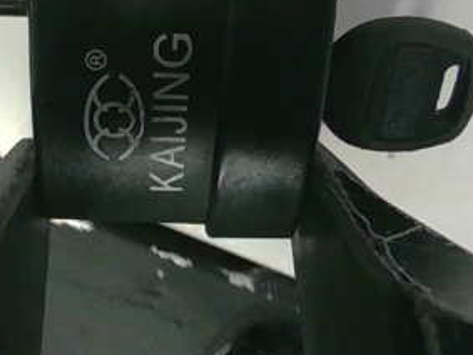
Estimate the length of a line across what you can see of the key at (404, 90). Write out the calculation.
True size ≈ 2.5 cm
Edges: (396, 152), (414, 17)
Apparent size = √((414 − 396)² + (152 − 17)²) = 136 px
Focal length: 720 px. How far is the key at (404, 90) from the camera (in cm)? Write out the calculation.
Distance = focal length × true size ÷ apparent size = 720 × 2.5 ÷ 136 = 13.2 cm
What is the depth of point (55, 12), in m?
0.112
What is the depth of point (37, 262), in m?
0.113
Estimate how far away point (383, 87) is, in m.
0.128
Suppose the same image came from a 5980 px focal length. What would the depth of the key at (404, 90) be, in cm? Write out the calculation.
Distance = focal length × true size ÷ apparent size = 5980 × 2.5 ÷ 136 = 109.9 cm
